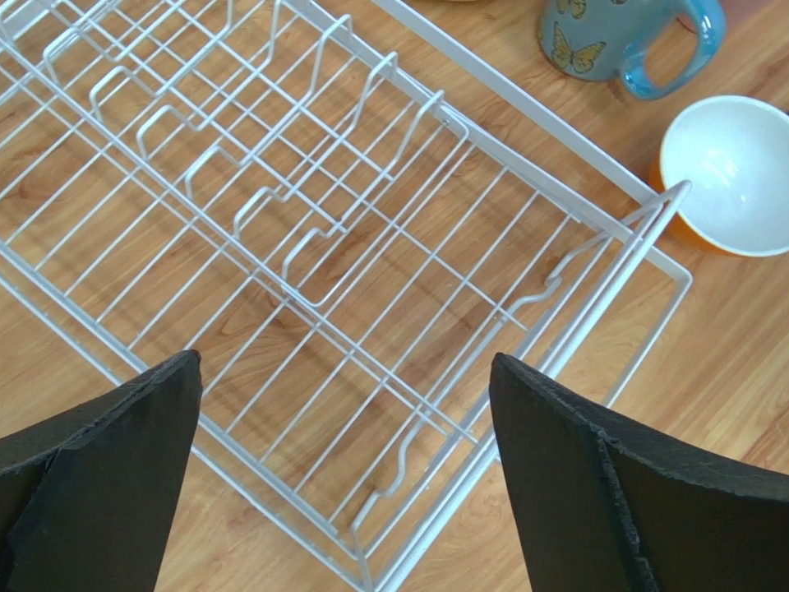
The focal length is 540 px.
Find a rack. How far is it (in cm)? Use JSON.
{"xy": [258, 228], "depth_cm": 39.0}
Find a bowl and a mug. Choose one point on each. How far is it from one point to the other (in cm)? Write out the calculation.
Bowl: pixel (740, 149), depth ≈ 39.4 cm
Mug: pixel (597, 34), depth ≈ 37.9 cm
Gap across the image ≈ 13.8 cm
Depth gap = 39.4 − 37.9 = 1.5 cm
Distance = √(gap across the image² + depth gap²) = √(13.8² + 1.5²) = 13.9 cm
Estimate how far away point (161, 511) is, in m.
0.118
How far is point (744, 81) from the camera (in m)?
0.440
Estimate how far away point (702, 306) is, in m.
0.398
